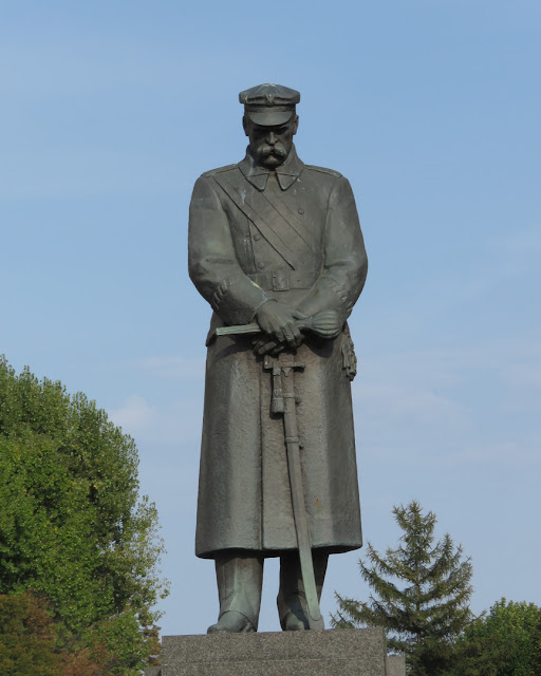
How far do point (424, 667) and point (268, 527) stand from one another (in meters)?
50.5

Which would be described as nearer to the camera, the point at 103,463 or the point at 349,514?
the point at 349,514

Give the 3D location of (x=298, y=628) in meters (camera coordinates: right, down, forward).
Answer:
(0.20, 2.06, 9.03)

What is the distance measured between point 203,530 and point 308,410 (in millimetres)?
1172

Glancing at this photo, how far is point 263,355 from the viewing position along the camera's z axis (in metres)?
9.40

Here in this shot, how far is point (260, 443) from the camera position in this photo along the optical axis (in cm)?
936

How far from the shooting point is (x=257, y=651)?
8430mm

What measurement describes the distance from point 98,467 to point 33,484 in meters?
3.21

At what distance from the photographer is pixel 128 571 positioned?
139 feet

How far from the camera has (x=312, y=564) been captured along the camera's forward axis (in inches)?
355

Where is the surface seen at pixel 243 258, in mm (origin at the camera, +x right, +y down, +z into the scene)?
(-206, -609, 9758)

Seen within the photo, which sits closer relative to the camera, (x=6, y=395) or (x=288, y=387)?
(x=288, y=387)

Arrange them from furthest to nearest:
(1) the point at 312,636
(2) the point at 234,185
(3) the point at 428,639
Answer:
1. (3) the point at 428,639
2. (2) the point at 234,185
3. (1) the point at 312,636

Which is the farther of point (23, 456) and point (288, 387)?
point (23, 456)

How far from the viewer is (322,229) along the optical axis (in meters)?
9.85

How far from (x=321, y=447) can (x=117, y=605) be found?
35.4 meters

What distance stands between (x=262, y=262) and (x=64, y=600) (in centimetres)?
3186

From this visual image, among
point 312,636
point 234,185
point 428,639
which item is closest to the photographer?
point 312,636

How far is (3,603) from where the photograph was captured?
123 ft

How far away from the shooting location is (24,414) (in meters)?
42.8

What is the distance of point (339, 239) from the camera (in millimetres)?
9797

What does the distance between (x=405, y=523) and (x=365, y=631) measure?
53.3 metres

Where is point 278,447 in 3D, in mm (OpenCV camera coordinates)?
(58, 797, 9320)
